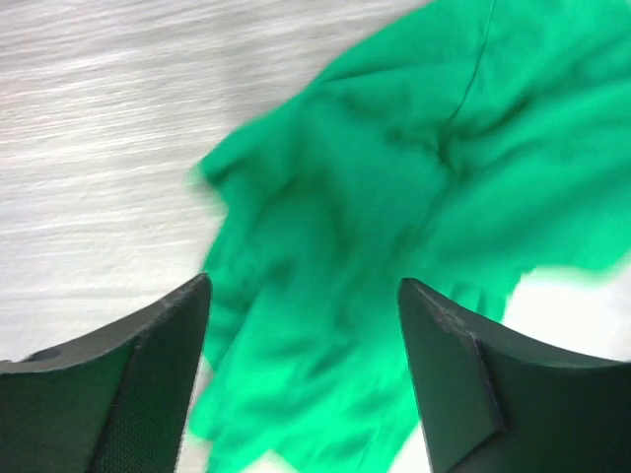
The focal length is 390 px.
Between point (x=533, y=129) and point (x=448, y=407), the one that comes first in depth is point (x=448, y=407).
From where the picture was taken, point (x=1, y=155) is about 10.1 in away.
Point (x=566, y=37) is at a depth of 7.3 in.
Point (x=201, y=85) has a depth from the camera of 8.8 in.
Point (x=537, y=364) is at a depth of 2.6 in.
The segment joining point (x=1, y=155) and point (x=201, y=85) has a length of 6.0 in.
